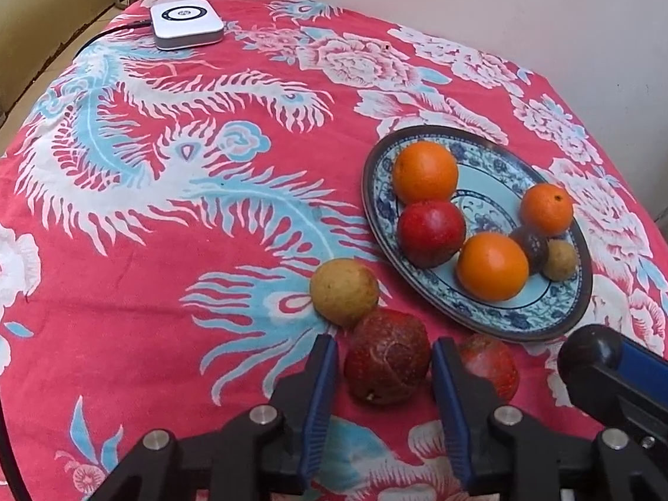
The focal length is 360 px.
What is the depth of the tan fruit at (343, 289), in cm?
13.8
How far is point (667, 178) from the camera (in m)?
0.74
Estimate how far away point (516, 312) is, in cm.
17.2
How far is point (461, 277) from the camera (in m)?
0.16
